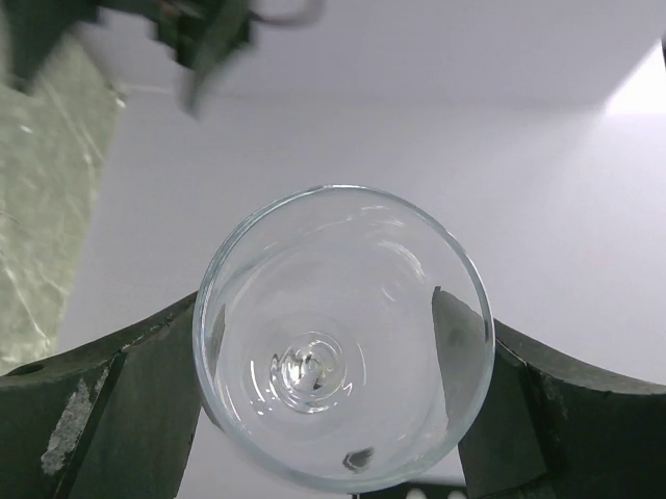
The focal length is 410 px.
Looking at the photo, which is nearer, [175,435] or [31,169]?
[175,435]

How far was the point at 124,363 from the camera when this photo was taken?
8.4 centimetres

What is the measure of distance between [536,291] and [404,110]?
0.390 meters

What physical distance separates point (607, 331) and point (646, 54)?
0.440m

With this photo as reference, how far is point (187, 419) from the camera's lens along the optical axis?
0.118m

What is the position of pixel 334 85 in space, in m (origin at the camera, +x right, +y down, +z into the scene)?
(-0.011, -0.289, 0.732)

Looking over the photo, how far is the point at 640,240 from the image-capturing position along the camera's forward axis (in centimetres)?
66.3

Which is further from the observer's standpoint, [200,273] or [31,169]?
[200,273]

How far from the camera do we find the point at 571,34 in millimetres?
609

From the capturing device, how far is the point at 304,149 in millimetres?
727

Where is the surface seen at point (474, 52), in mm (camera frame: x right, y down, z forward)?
(212, -310, 648)

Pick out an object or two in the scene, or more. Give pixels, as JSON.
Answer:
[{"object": "wine glass", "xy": [343, 313]}]

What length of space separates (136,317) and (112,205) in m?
0.198

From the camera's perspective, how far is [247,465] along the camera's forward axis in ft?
1.838

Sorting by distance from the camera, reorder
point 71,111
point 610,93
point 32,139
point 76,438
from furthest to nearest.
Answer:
point 610,93
point 71,111
point 32,139
point 76,438

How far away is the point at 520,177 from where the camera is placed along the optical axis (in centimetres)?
70.1

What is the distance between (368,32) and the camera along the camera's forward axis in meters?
0.622

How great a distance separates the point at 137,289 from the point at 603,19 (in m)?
0.797
